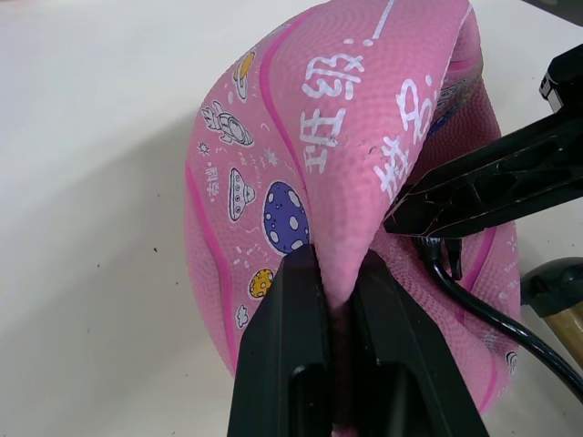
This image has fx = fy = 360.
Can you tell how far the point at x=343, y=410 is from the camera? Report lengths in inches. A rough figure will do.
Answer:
3 inches
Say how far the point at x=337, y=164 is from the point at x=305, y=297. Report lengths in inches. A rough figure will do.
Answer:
1 inch
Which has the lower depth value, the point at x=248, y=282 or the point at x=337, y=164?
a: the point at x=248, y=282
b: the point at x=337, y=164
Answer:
b: the point at x=337, y=164
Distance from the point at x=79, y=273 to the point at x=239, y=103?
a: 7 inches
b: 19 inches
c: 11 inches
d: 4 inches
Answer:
a: 7 inches
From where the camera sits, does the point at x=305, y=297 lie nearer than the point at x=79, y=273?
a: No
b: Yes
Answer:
b: Yes
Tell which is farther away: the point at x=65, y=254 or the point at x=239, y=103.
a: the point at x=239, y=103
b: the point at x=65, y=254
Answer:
b: the point at x=65, y=254
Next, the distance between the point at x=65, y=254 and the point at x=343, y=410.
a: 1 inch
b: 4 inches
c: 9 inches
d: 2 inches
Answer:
c: 9 inches
